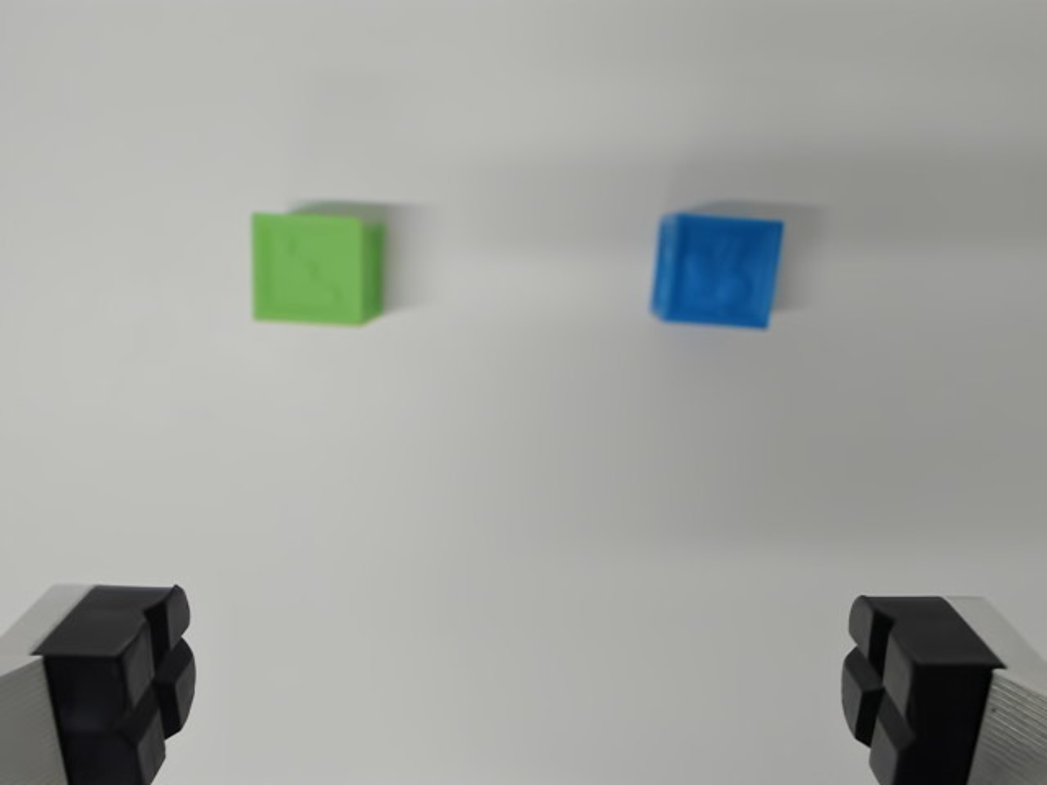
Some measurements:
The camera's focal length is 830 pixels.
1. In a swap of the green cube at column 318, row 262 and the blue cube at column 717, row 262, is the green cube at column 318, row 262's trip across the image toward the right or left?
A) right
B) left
A
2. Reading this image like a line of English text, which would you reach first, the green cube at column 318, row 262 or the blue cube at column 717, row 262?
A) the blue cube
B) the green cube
B
